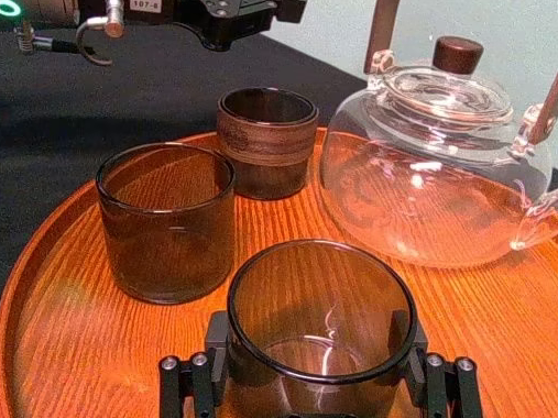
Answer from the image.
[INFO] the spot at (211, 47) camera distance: 28.3 cm.
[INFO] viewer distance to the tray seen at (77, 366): 19.2 cm.
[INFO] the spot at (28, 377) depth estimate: 18.6 cm.
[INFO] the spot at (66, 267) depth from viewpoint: 24.0 cm.
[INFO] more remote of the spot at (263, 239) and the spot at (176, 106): The spot at (176, 106).
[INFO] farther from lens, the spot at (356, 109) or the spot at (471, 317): The spot at (356, 109).
